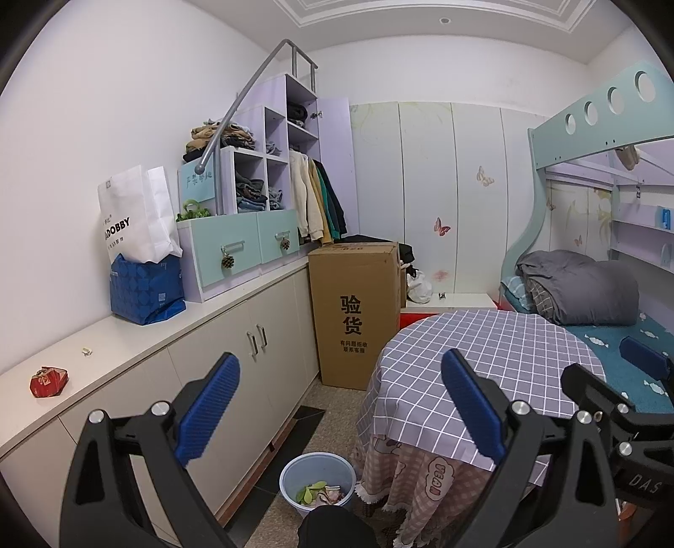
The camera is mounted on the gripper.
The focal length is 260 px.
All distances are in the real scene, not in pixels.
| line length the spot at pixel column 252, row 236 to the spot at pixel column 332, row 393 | 100.8cm. |
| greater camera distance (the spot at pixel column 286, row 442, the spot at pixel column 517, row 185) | The spot at pixel column 517, row 185. |
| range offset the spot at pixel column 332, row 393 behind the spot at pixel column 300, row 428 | 27.5cm. |
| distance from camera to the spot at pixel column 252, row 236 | 107.2cm. |
